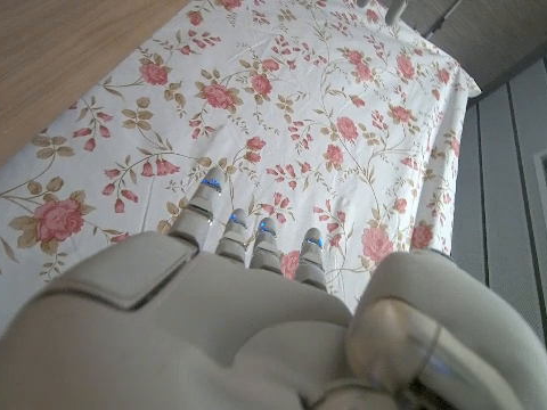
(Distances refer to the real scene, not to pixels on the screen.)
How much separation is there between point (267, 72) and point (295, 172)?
0.774 feet

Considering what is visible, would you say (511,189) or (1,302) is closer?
(1,302)

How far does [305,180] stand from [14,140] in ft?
1.480

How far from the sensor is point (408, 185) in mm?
624

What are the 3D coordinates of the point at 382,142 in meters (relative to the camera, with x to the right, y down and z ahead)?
(0.286, -0.149, 0.652)

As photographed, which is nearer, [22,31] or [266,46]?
[22,31]

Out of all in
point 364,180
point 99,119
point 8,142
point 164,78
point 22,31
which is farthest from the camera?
point 364,180

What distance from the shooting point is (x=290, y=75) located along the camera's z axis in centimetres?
61.7

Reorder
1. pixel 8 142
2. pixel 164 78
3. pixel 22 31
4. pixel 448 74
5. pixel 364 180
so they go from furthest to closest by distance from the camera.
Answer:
1. pixel 448 74
2. pixel 364 180
3. pixel 164 78
4. pixel 8 142
5. pixel 22 31

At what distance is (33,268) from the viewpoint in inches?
13.48

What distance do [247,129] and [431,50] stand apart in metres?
0.790

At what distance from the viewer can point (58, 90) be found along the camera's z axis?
14.94 inches

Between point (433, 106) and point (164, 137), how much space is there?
784 millimetres

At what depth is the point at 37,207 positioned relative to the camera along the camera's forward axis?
0.364m

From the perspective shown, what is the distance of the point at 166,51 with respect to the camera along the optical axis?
0.521 m

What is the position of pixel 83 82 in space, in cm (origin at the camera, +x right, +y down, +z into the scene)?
(-29.5, -17.6, 41.7)

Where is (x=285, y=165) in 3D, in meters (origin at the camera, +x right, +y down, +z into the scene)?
(0.027, -0.075, 0.532)

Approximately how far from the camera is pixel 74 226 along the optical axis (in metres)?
0.373

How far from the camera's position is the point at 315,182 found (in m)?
0.544

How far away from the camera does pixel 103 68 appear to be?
1.450 ft

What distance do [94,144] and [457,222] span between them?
177.3 cm

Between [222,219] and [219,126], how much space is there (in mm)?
173

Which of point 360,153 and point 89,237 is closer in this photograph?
point 89,237
